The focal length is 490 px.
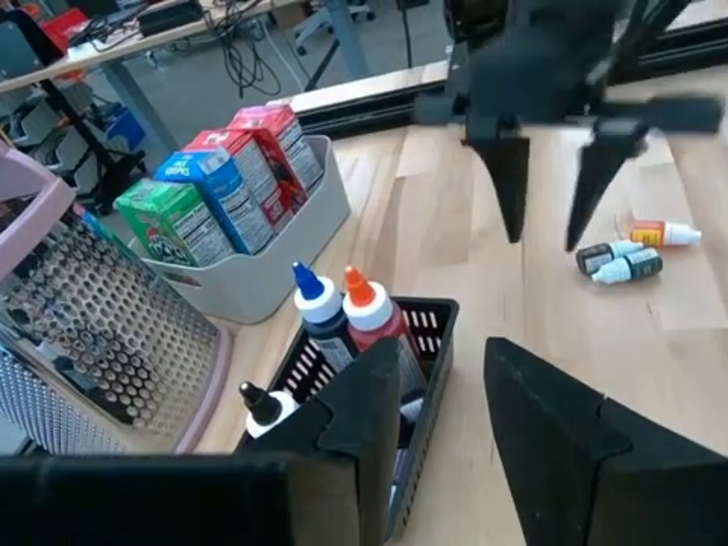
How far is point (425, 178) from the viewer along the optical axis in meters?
0.544

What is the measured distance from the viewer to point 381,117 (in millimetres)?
651

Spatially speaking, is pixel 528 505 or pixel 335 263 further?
pixel 335 263

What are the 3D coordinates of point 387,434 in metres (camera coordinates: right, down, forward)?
(0.004, 0.027, 0.083)

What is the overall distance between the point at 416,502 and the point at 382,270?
217 millimetres

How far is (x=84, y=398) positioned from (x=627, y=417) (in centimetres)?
34.8

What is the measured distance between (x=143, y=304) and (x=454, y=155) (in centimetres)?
35.9

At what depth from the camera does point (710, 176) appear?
0.401m

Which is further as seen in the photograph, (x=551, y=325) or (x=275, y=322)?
(x=275, y=322)

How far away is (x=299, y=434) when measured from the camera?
6.5 cm

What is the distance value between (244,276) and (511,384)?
1.201 feet

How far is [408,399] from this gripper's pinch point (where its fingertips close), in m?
0.230

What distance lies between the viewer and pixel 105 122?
10.266ft

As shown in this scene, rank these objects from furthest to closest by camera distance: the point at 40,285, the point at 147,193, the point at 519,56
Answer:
the point at 147,193
the point at 40,285
the point at 519,56

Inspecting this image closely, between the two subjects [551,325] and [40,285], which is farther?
[551,325]

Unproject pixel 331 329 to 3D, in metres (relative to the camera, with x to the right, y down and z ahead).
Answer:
(-0.020, 0.036, 0.315)

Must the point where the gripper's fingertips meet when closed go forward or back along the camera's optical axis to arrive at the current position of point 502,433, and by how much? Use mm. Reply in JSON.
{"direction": "back", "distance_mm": 19}

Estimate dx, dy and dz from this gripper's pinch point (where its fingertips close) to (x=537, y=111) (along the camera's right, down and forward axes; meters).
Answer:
(0.072, -0.104, 0.141)

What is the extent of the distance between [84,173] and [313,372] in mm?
3000

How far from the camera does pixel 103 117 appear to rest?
3.121m

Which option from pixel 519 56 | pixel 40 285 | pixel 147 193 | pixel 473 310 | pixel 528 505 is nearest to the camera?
pixel 528 505

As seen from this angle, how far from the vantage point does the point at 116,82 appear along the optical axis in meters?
2.662

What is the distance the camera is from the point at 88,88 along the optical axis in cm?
298.6

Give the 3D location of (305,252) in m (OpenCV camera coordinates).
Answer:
(-0.056, -0.020, 0.486)

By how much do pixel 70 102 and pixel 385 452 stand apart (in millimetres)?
3332

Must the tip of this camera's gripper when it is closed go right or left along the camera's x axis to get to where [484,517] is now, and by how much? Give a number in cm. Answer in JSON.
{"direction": "right", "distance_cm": 5.1}

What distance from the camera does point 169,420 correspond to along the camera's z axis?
37.6cm
